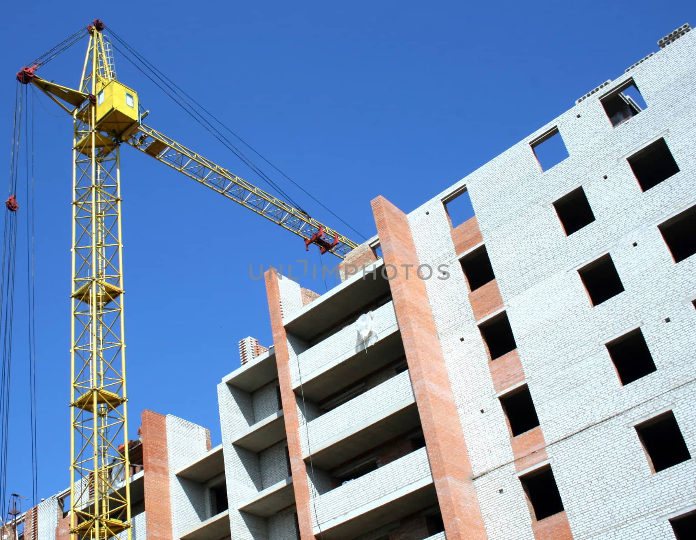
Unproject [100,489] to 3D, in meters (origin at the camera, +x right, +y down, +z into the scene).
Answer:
(-10.42, 9.25, 35.22)

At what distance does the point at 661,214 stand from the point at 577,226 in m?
4.36

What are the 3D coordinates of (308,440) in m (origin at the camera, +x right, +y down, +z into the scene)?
(-1.34, 5.79, 28.39)

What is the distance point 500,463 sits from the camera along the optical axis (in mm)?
24547

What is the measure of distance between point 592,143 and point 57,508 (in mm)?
30551

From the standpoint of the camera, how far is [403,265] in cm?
2862

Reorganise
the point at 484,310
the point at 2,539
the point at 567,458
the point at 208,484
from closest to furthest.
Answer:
1. the point at 567,458
2. the point at 484,310
3. the point at 208,484
4. the point at 2,539

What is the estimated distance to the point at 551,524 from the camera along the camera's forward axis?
2248 cm

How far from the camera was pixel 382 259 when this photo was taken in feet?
95.9

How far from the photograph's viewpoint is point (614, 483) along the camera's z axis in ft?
71.3

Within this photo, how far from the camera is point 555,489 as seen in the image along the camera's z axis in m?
26.4

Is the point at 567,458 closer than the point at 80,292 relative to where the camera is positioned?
Yes

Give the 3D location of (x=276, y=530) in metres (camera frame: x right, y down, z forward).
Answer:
(-2.62, 9.58, 30.75)

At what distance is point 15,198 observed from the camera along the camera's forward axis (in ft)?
144

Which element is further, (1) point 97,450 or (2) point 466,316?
(1) point 97,450

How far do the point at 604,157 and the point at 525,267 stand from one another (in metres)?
4.23

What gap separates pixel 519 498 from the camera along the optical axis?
23.6 meters

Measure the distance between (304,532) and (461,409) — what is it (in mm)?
6339

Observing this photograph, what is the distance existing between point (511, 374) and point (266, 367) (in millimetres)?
11057

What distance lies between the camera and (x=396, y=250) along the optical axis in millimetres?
28844

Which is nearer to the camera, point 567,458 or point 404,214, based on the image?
point 567,458

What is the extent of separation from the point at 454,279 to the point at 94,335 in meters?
18.0

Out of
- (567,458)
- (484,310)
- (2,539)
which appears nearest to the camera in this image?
(567,458)
